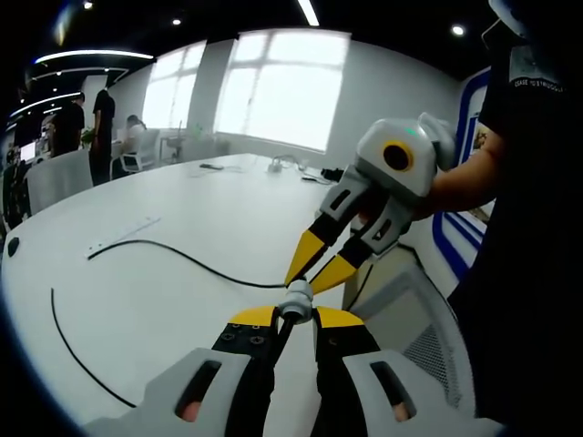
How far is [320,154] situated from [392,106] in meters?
1.14

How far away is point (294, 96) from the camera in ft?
7.13

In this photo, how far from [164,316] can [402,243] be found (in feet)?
9.17

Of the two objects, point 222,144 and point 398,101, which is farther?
point 222,144

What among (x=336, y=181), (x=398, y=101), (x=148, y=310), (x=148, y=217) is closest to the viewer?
(x=148, y=310)

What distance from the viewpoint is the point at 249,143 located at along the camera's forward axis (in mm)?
2596

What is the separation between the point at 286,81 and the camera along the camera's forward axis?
6.962ft

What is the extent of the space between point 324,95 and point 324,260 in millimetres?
2315

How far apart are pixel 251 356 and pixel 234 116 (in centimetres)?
310.5

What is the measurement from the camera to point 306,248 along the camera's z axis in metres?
0.16

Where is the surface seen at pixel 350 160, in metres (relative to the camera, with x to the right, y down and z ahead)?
(0.686, -0.749, 2.239)

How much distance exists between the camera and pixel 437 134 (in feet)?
0.40

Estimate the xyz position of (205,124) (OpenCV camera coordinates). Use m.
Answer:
(-1.496, -1.623, 2.686)

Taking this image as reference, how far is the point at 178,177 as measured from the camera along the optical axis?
899 mm

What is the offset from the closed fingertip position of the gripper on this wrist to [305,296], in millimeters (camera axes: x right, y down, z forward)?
(4, -10, 3)

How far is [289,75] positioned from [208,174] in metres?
2.04

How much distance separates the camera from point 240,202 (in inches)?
30.01

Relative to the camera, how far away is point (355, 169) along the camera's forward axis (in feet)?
0.60

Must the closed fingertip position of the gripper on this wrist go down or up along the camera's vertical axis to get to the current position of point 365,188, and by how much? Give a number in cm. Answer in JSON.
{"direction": "up", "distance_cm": 9.1}

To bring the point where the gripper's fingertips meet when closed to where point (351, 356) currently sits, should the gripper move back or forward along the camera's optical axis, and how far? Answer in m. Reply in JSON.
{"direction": "back", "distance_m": 0.057}

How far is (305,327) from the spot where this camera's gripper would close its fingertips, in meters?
0.23

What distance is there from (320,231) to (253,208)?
0.60 m

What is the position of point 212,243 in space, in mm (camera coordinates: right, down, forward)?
(-216, 59, 474)

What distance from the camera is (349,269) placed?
144 mm

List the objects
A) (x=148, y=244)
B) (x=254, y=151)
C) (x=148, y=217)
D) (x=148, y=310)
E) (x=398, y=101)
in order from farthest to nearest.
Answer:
(x=254, y=151)
(x=398, y=101)
(x=148, y=217)
(x=148, y=244)
(x=148, y=310)

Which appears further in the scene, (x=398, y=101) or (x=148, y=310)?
(x=398, y=101)

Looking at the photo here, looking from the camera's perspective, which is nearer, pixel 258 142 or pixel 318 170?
pixel 318 170
